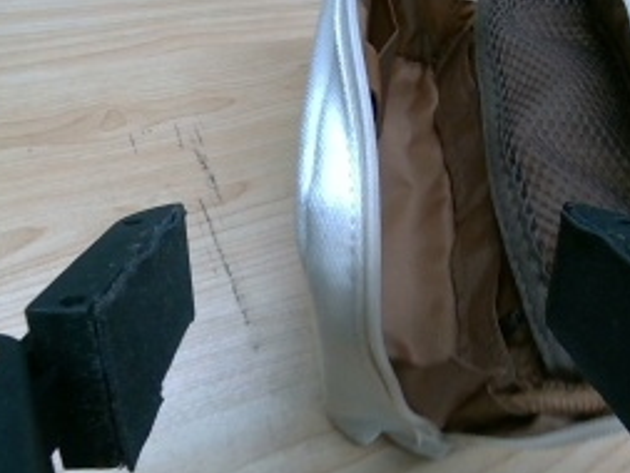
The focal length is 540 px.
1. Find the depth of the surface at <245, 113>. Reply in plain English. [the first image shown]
26.9 centimeters, roughly.
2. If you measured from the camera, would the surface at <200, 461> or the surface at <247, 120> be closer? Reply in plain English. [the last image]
Pretty sure it's the surface at <200, 461>.
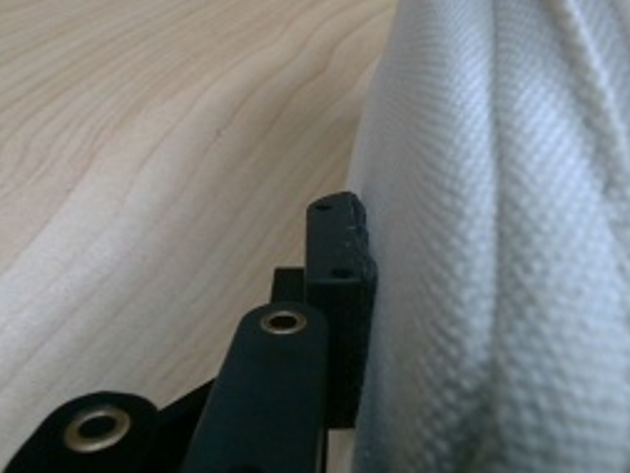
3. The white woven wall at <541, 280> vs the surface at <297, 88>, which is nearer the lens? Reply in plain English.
The white woven wall at <541, 280> is closer.
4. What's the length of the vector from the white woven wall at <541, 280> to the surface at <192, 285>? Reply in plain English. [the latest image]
approx 13.1 centimeters
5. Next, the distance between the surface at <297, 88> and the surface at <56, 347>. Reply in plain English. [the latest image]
I'd say 15.2 centimeters.
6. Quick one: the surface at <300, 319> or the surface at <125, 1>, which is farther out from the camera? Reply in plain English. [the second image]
Farther: the surface at <125, 1>
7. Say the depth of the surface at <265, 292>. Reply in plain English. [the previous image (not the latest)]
It's roughly 20.4 centimeters from the lens.
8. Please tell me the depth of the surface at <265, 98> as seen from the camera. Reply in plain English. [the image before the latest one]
Its depth is about 27.8 centimeters.
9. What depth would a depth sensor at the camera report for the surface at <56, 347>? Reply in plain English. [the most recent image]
Around 15.1 centimeters.
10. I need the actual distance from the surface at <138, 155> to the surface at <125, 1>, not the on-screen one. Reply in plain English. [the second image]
roughly 9.3 centimeters
